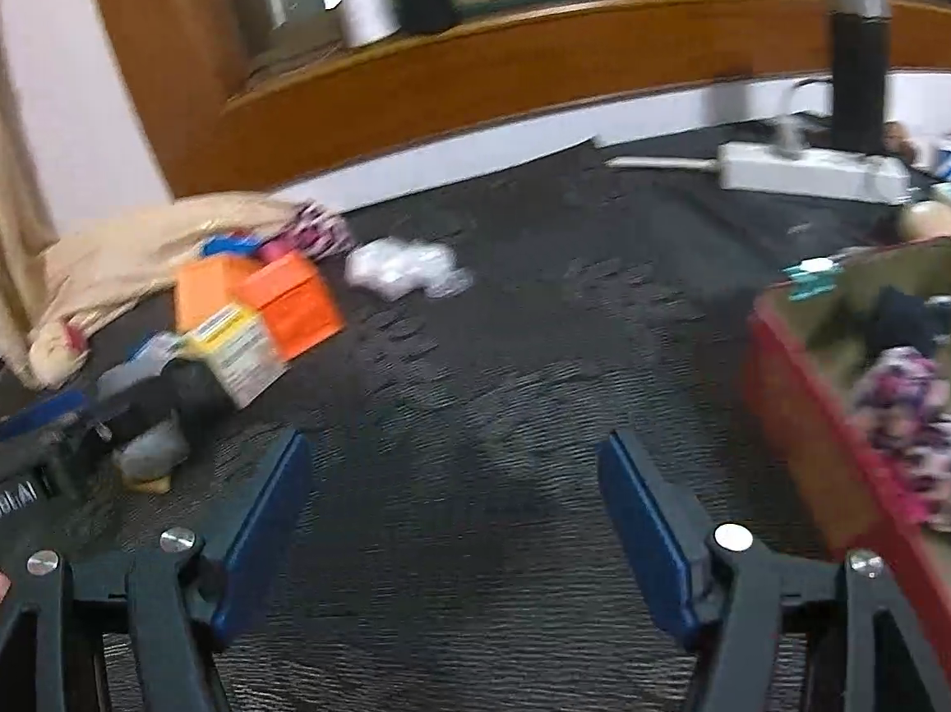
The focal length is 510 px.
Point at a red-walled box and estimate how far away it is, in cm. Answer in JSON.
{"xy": [834, 428], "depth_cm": 14.3}
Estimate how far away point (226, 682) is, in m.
0.165
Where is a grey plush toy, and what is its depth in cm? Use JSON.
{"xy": [156, 452], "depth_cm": 26.6}
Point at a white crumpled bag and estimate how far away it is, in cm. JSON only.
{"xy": [403, 268], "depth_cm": 36.7}
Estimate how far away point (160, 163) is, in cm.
50.7
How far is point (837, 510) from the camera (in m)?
0.142
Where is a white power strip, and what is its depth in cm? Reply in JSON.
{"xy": [810, 169], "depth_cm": 35.3}
